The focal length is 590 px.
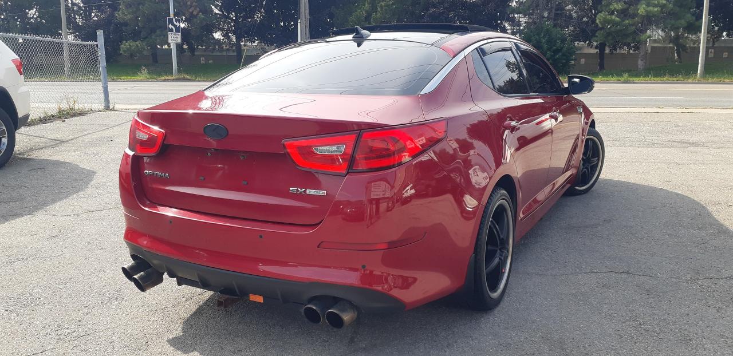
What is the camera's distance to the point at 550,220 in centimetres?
515

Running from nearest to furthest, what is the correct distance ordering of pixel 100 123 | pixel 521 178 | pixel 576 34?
pixel 521 178, pixel 100 123, pixel 576 34

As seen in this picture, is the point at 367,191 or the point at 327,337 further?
the point at 327,337

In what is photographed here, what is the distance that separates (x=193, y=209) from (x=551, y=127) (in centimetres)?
272

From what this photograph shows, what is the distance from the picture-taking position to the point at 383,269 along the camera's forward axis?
8.35 feet

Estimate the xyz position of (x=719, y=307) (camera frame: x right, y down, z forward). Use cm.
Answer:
(203, 74, 342)

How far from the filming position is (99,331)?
125 inches

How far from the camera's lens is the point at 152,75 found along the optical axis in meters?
35.6

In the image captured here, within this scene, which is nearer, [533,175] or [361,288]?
[361,288]

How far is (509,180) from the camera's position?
3508 mm

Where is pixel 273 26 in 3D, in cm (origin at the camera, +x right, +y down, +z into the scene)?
(-790, -1287, 5044)

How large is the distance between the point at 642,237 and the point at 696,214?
0.95 m

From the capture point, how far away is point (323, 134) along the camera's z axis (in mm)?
2529

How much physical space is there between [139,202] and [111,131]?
7.49 m

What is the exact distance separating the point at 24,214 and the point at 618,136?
8.19 meters

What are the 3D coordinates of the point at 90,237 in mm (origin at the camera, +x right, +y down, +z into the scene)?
(-2173, 472, 4680)

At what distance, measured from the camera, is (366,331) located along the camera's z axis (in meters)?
3.15

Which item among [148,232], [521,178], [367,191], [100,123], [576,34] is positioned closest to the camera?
[367,191]

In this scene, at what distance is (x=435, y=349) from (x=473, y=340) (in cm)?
22

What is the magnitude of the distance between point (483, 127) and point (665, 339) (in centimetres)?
143

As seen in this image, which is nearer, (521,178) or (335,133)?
(335,133)

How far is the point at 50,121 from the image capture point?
10.9m

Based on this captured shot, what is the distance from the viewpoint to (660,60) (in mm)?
43875
